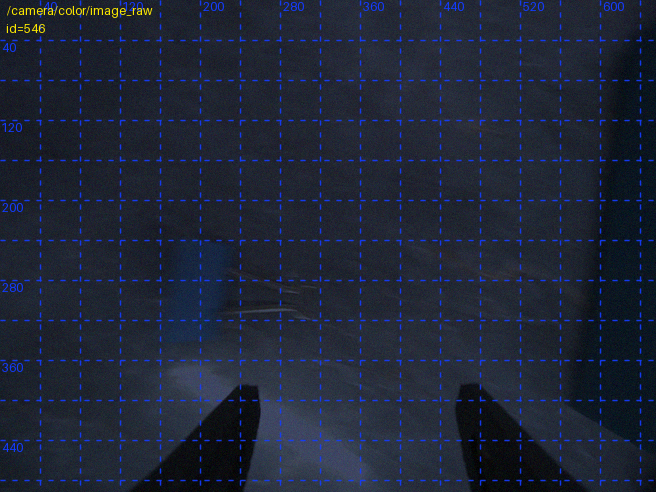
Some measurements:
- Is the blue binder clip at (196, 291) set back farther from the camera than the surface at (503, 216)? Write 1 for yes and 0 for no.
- 0
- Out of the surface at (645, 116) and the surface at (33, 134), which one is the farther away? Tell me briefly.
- It would be the surface at (645, 116).
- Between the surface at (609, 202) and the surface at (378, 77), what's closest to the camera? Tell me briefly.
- The surface at (378, 77), by the look of it.
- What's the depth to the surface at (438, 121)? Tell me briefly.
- 20.1 centimetres.
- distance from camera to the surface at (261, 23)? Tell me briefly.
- The surface at (261, 23) sits about 17.8 centimetres away.
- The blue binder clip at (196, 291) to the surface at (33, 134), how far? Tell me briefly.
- I get 11.1 centimetres.
